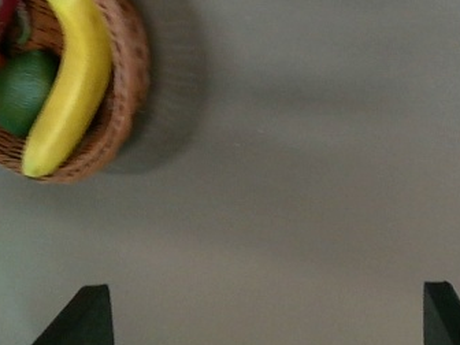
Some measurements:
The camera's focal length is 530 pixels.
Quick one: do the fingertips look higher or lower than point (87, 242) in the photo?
lower
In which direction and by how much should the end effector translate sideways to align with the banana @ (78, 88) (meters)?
left 0.187 meters
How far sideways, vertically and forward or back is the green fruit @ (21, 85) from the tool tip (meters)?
left 0.245 meters; up 0.036 meters; forward 0.328 meters
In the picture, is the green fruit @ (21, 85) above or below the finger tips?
above
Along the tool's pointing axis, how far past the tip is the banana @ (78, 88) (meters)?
0.316 meters
